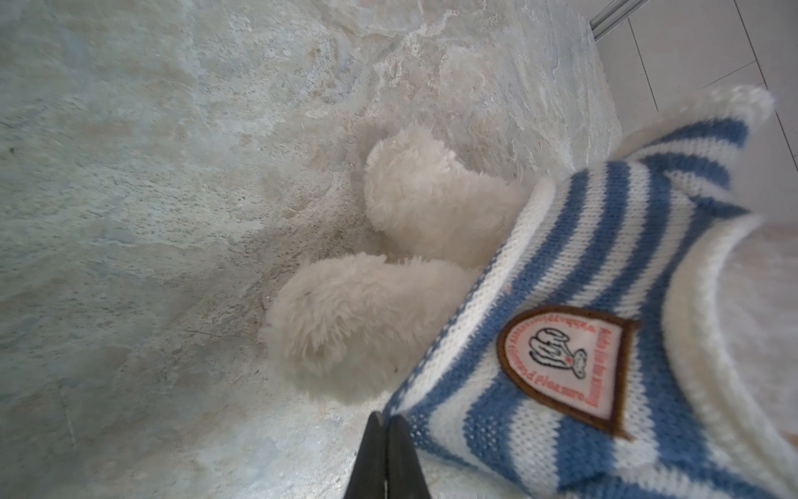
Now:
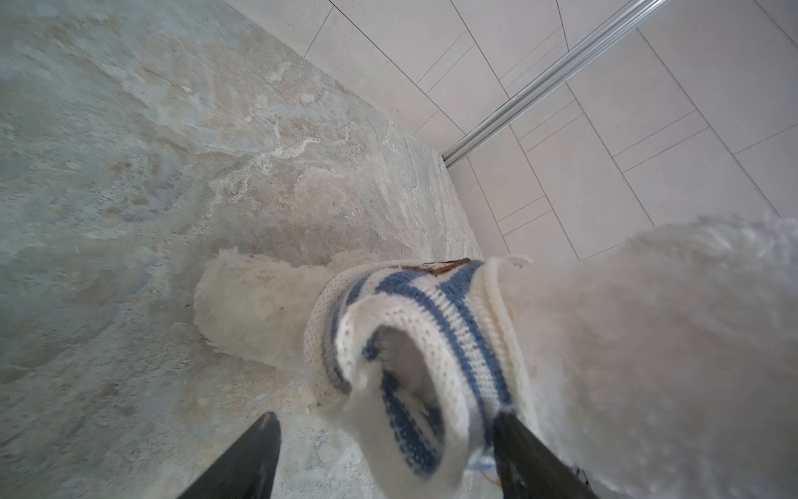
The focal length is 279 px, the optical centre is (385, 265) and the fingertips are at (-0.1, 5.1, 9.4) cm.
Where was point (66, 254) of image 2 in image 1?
[297, 129]
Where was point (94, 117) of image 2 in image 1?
[290, 5]
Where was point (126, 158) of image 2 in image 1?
[316, 44]
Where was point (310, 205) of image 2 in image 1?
[454, 89]
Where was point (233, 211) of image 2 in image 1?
[394, 95]
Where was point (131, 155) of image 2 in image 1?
[319, 40]
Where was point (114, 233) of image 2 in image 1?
[320, 113]
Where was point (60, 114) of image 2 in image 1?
[271, 5]
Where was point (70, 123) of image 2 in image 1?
[278, 12]
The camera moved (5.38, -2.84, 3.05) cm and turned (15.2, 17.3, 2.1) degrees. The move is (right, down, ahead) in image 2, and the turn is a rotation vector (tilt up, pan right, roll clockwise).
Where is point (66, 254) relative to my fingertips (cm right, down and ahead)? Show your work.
Match in image 1: (297, 129)
Lens distortion: small
Corrected for the turn = (297, 129) rotated by (-15.2, -17.3, -2.1) degrees = (201, 204)
Disparity in x = 201 - 66 = 135 px
Pixels from centre = 201 - 385 = -184 px
Depth = (focal length * move right - pixels from centre * move ahead) / disparity = (279 * 5.38 - (-184) * 3.05) / 135 = (1501.02 - (-561.2)) / 135 = 2062.22 / 135 = 15.3 cm
Right of the camera = (x - centre x) * depth / focal length = (66 - 385) * 15.3 / 279 = -17.5 cm
Down from the camera = (y - centre y) * depth / focal length = (254 - 265) * 15.3 / 279 = -0.6 cm
From the fingertips = (right, down, depth) - fingertips = (-17.5, -0.6, 15.3) - (-0.1, 5.1, 9.4) = (-17.4, -5.7, 5.9) cm
Is that point where the fingertips would close? no
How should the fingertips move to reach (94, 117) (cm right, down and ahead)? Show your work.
Match in image 1: (290, 5)
Lens distortion: small
Corrected for the turn = (290, 5) rotated by (-15.2, -17.3, -2.1) degrees = (204, 96)
Disparity in x = 204 - 94 = 110 px
Pixels from centre = 204 - 385 = -181 px
Depth = (focal length * move right - pixels from centre * move ahead) / disparity = (279 * 5.38 - (-181) * 3.05) / 110 = (1501.02 - (-552.05)) / 110 = 2053.07 / 110 = 18.7 cm
Right of the camera: about -19.5 cm
Down from the camera: about -9.3 cm
From the fingertips = (right, down, depth) - fingertips = (-19.5, -9.3, 18.7) - (-0.1, 5.1, 9.4) = (-19.4, -14.4, 9.3) cm
Is that point where the fingertips would close? no
